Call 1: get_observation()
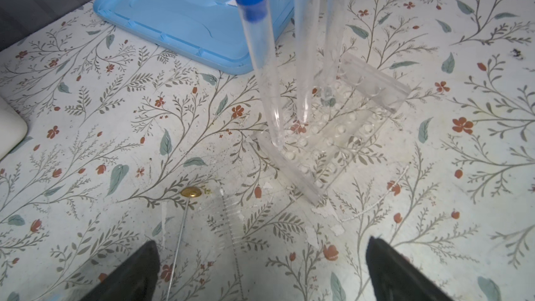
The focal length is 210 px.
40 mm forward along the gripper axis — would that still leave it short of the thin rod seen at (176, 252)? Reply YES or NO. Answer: YES
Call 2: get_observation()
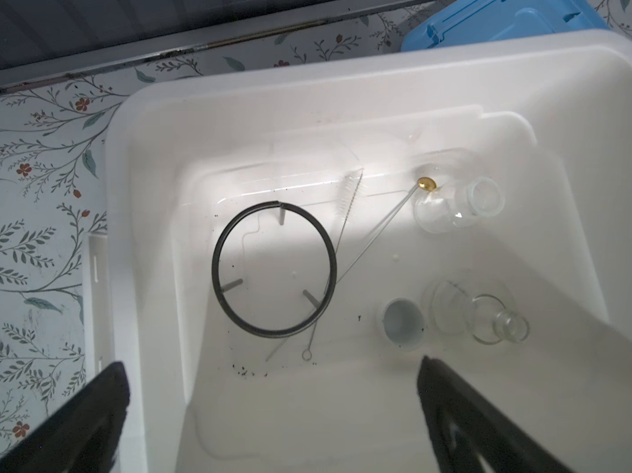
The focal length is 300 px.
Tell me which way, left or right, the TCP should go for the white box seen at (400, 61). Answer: Right
